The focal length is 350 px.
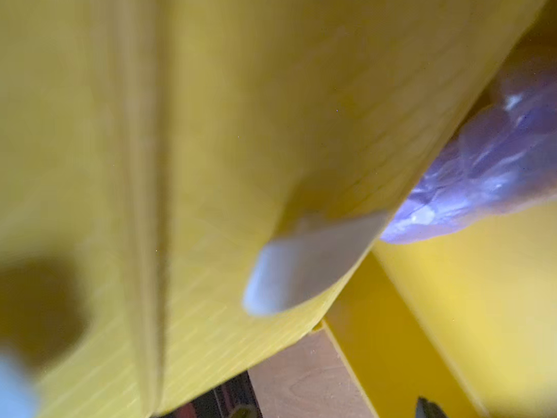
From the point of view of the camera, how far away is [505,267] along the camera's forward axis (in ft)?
0.495

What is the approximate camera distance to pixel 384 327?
18.4cm

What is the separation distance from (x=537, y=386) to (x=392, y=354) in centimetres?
6.9

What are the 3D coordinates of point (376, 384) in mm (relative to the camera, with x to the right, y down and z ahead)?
(50, 83, 166)

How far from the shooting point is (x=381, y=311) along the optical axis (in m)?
0.189

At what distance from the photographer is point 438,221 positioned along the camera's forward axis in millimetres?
138

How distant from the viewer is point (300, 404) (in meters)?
0.387

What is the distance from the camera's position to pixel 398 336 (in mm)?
183

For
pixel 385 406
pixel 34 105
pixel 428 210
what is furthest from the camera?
pixel 385 406

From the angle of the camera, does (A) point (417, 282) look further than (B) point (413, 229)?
Yes

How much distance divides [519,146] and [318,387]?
1.006 ft

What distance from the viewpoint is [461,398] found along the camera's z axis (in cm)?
17.4

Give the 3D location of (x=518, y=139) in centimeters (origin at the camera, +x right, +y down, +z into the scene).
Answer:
(7.8, -2.1, 10.4)

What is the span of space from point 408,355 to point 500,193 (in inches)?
4.11

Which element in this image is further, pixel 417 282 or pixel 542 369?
pixel 417 282

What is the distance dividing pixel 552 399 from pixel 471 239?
0.078m

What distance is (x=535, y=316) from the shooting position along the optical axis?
0.142 metres

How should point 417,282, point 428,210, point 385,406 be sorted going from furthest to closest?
1. point 417,282
2. point 385,406
3. point 428,210

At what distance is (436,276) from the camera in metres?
0.182

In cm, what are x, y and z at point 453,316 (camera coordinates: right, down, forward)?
(9.8, 5.6, 17.8)

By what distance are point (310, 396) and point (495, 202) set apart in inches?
12.30

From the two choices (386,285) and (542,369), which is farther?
(386,285)
